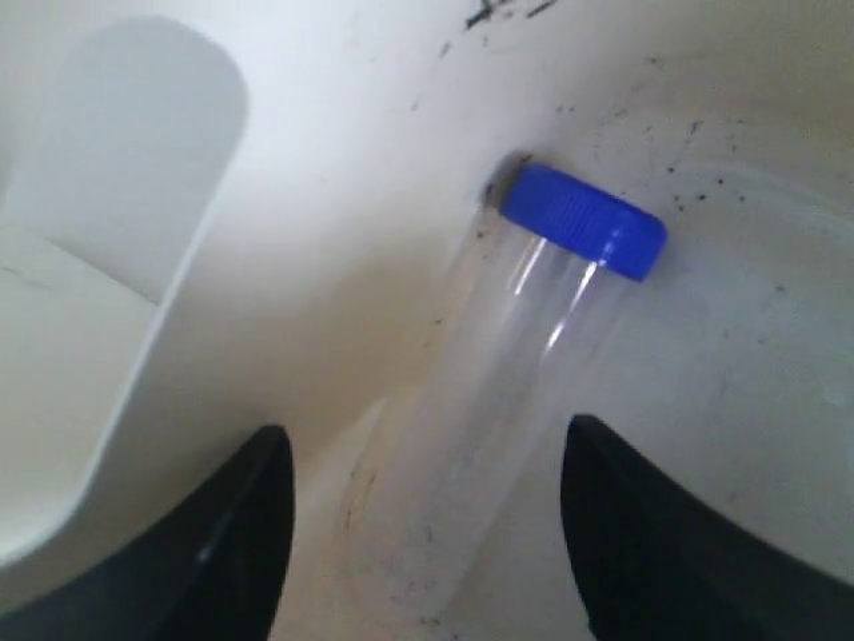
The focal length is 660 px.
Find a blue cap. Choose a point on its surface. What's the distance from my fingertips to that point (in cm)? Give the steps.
Where the fingertips would meet: at (433, 477), depth ≈ 12.0 cm
Blue cap: at (582, 219), depth ≈ 13.3 cm
Ahead = object depth - fingertip depth = 13.3 - 12.0 = 1.3 cm
Right of the fingertips ≈ 3.0 cm
Down from the fingertips ≈ -4.8 cm
Straight-line distance = sqrt(ahead^2 + right^2 + down^2) = sqrt(1.3^2 + 3.0^2 + (-4.8)^2) = 5.8 cm
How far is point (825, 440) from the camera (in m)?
0.130
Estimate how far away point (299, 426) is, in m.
0.131
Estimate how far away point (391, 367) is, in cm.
15.3
